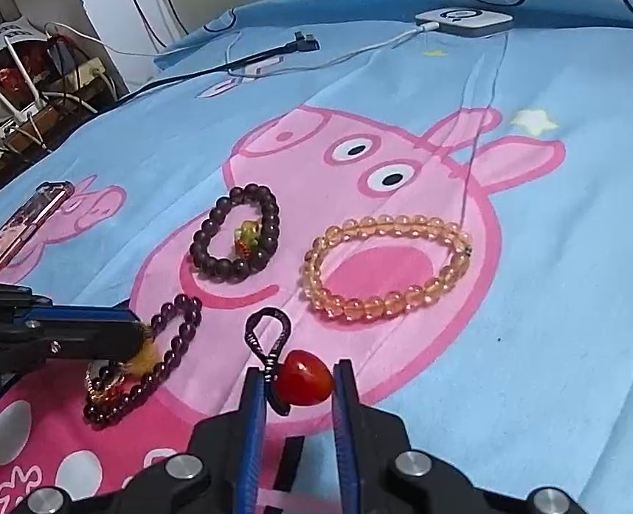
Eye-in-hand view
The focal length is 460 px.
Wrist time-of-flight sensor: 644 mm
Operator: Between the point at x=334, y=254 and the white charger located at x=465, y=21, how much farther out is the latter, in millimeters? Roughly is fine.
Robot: 157
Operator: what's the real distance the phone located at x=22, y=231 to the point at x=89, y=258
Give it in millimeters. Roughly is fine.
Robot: 151
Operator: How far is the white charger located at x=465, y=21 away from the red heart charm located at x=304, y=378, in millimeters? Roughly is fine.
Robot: 369
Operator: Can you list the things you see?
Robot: I see two dark beaded bracelets, a light amber-coloured beaded bracelet, a red pendant on a black cord, some cables, a white device and what looks like the edge of a phone.
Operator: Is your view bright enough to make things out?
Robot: Yes, the scene is evenly and brightly lit, though the image is a little soft in fine detail.
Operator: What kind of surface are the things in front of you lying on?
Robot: They are lying on a light blue cloth printed with a big pink cartoon pig.
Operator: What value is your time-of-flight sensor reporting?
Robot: My wrist time-of-flight sensor is reporting 644 mm.
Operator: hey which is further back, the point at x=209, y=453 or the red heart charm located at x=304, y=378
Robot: red heart charm located at x=304, y=378
